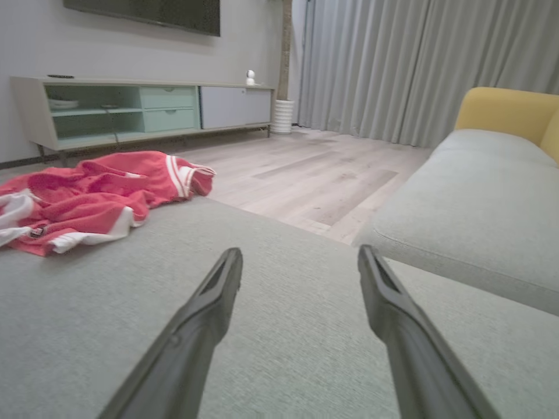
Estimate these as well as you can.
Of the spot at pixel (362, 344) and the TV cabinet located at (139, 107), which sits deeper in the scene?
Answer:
TV cabinet located at (139, 107)
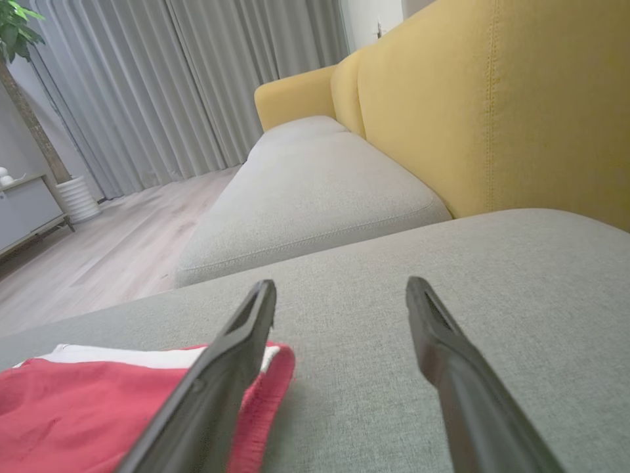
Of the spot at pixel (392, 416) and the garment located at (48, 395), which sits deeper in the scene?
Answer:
garment located at (48, 395)
